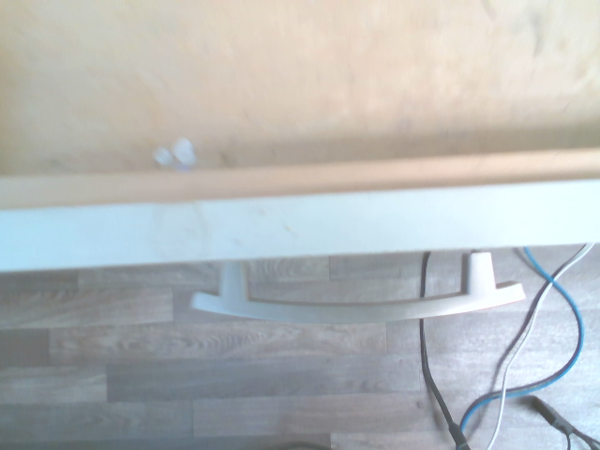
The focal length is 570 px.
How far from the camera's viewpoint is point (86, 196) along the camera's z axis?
0.18m

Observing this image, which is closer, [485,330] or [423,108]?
[423,108]

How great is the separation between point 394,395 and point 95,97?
80.9 centimetres

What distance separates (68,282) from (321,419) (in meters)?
0.49

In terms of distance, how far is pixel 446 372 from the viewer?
3.175 feet

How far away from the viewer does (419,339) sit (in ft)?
3.19

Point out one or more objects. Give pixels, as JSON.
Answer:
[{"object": "handle", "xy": [355, 307]}]

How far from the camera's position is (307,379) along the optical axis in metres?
0.97

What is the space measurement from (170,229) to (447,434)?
906mm

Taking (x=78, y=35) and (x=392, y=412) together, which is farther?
(x=392, y=412)

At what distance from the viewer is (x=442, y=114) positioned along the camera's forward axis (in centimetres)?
28.8

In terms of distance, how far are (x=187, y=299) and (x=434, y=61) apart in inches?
30.52

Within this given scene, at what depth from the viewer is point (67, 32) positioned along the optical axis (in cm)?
29.3

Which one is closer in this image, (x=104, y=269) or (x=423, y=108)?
(x=423, y=108)

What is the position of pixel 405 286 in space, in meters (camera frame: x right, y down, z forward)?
(0.178, 0.114, 0.969)

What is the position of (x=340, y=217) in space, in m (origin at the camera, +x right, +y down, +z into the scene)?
(0.012, -0.001, 0.179)

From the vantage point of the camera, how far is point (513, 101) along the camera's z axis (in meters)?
0.29

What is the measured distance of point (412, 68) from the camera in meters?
0.29
